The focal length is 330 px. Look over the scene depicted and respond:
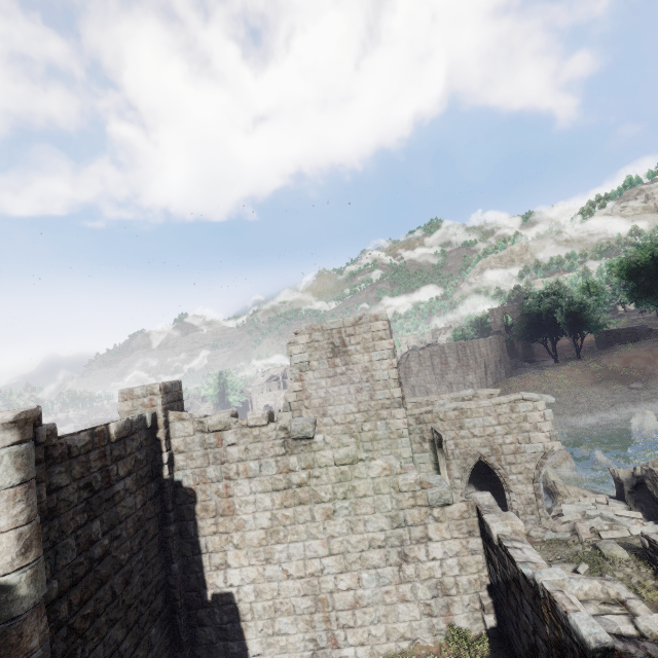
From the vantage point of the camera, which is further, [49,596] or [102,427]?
[102,427]

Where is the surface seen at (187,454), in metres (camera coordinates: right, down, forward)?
(-4.19, 3.74, 9.76)

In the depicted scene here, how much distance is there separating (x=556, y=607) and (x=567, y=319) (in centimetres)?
4867

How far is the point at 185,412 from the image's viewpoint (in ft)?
32.5

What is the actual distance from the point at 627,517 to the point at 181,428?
16.5 meters

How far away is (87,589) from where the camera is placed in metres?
6.70

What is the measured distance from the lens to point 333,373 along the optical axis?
14.6 metres

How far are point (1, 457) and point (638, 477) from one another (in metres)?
19.4

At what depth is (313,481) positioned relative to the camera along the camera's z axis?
9422 millimetres

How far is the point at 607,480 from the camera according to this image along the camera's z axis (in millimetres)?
21250

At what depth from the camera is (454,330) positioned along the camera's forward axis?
67.9 m

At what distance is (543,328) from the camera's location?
48312 millimetres

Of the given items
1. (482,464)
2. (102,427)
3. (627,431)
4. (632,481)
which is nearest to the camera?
(102,427)

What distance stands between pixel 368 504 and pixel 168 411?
6.50 m

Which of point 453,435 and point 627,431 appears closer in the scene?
point 453,435

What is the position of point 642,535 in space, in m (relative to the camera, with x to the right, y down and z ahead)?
(9.33, 6.14, 9.80)

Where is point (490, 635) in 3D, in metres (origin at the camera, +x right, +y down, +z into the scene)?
(4.25, 8.06, 8.64)

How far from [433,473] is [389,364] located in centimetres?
528

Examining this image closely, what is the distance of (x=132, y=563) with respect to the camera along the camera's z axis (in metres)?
7.98

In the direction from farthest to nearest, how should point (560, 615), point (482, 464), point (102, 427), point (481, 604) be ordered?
point (482, 464), point (481, 604), point (102, 427), point (560, 615)

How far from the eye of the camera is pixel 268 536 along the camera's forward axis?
30.7 feet

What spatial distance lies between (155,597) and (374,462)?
6.69m

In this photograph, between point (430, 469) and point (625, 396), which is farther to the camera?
point (625, 396)
